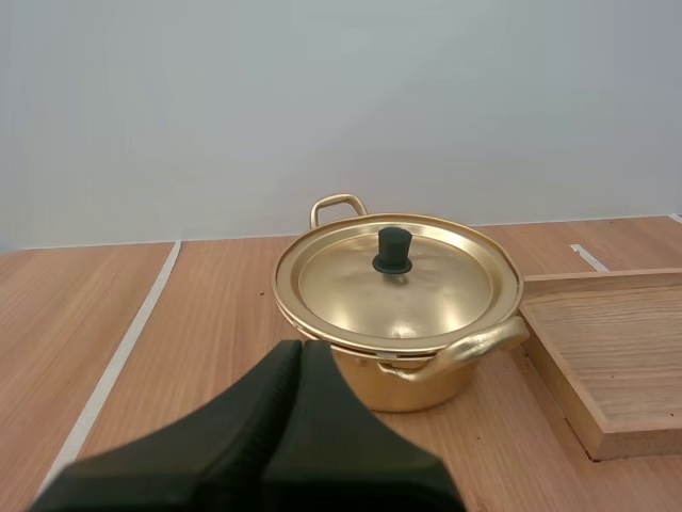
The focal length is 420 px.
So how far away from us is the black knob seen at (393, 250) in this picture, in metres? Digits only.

0.27

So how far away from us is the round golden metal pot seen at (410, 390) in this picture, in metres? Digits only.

0.25

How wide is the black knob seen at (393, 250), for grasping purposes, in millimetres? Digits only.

20

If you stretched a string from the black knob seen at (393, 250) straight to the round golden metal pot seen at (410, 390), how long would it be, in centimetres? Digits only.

9

